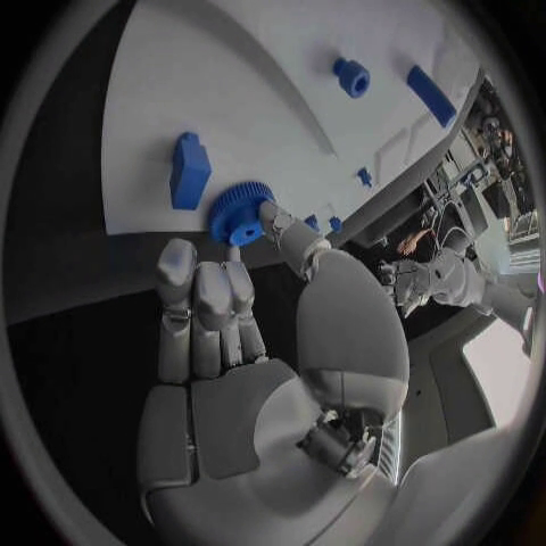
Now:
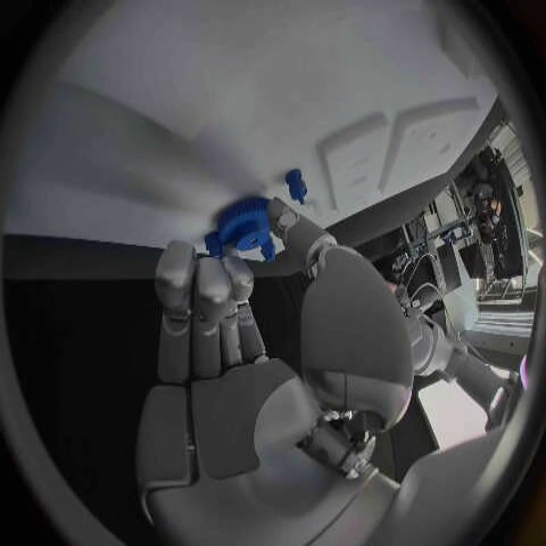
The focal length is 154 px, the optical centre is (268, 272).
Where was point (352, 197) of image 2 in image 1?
[388, 174]
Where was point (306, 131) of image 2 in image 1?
[372, 149]
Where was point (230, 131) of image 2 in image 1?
[345, 155]
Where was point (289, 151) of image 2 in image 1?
[363, 160]
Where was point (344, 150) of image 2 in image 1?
[388, 153]
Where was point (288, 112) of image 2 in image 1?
[368, 143]
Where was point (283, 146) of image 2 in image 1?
[362, 158]
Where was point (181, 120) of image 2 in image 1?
[332, 152]
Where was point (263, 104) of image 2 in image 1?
[361, 142]
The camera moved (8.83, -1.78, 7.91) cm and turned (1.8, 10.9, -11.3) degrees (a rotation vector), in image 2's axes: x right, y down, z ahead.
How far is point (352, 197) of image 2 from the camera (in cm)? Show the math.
Same point in image 1: (388, 174)
Lens distortion: too large to triangulate
Depth: about 15.7 cm
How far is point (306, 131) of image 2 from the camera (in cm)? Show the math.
Same point in image 1: (372, 149)
Lens distortion: too large to triangulate
Depth: about 7.6 cm
